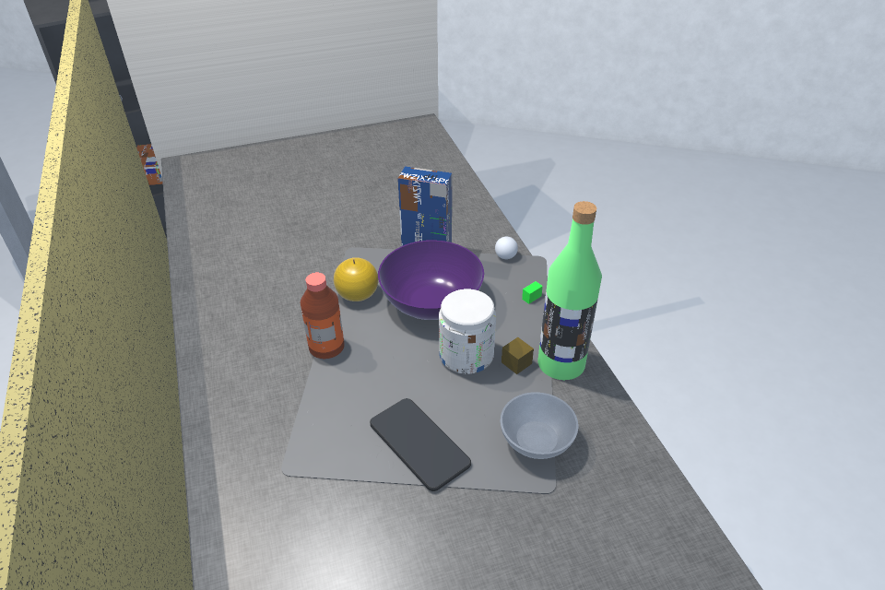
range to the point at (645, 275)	2.73 meters.
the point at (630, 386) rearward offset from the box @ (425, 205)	1.07 meters.
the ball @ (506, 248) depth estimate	1.32 meters.
